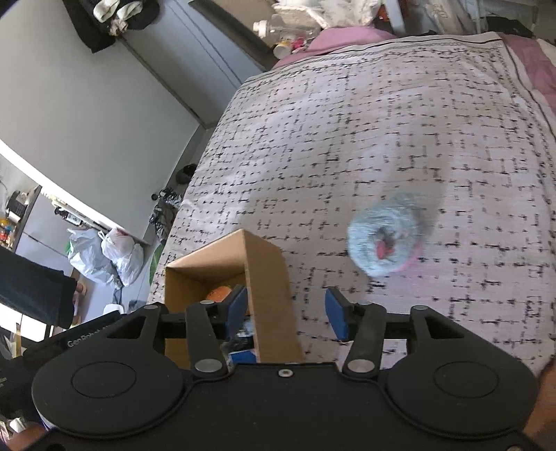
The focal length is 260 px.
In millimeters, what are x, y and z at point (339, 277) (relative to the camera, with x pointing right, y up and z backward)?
(65, -59, -304)

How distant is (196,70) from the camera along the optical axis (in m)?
1.232

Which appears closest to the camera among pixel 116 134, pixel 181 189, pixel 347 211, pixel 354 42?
pixel 347 211

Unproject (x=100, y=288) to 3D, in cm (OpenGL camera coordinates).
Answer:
(-131.4, -42.8, -146.6)

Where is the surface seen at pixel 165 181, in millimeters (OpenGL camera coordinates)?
(-733, 291, -1455)

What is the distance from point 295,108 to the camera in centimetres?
51.0

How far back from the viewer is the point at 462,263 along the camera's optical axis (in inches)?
9.21

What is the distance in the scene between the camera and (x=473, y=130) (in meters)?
0.284

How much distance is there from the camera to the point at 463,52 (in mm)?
347

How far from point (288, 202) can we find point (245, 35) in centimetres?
67.3

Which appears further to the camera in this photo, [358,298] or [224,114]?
[224,114]

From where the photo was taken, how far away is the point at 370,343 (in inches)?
2.61

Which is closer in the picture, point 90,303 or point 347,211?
point 347,211

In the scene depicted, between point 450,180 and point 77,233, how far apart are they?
170.5 cm

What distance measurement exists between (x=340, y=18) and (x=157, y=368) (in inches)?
35.48

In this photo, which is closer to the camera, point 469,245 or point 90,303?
point 469,245

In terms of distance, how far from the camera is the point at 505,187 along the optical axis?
236 millimetres

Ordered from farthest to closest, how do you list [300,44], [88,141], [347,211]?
[88,141], [300,44], [347,211]

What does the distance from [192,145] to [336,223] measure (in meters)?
1.528

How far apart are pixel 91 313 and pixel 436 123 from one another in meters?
2.121

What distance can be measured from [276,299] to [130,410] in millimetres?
253

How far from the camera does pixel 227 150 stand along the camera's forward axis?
0.558 m

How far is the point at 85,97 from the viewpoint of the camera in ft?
3.025
